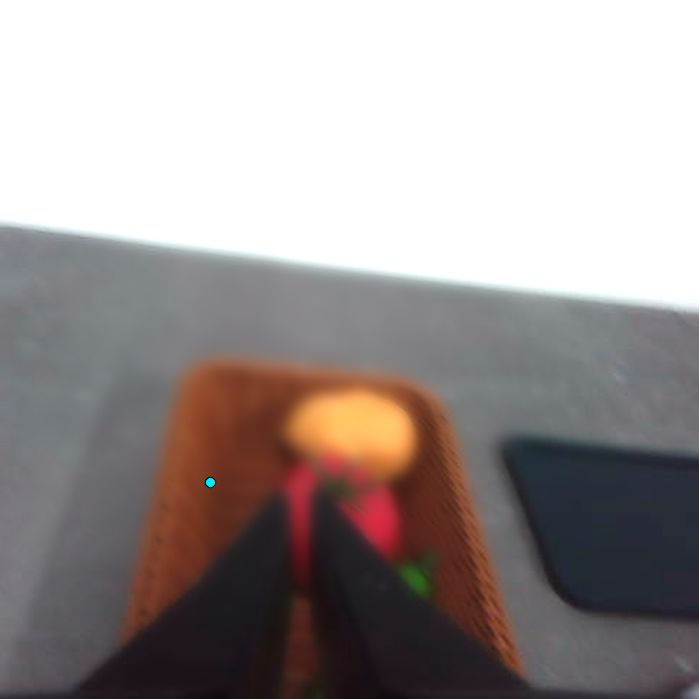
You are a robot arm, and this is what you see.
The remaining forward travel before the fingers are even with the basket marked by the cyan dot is 281 mm.
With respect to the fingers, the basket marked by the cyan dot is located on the left.
